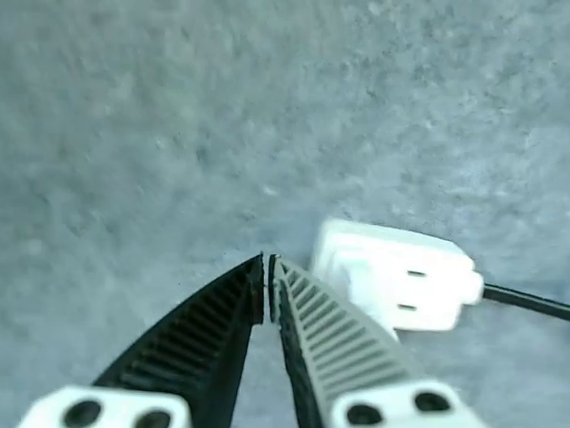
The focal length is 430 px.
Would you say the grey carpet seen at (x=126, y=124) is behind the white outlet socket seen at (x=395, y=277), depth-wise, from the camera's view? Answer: yes
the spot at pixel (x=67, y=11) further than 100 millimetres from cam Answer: yes
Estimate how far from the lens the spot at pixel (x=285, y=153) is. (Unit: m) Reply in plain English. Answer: In camera coordinates, the spot at pixel (x=285, y=153) has a depth of 0.151 metres.
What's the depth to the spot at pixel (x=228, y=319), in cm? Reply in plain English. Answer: The z-distance from the camera to the spot at pixel (x=228, y=319) is 10.4 centimetres.
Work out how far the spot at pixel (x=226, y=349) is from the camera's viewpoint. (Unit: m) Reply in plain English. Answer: The spot at pixel (x=226, y=349) sits 0.095 metres from the camera.
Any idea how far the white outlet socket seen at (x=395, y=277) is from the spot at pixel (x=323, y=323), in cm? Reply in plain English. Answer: The real-world distance between the white outlet socket seen at (x=395, y=277) and the spot at pixel (x=323, y=323) is approximately 4.4 centimetres.
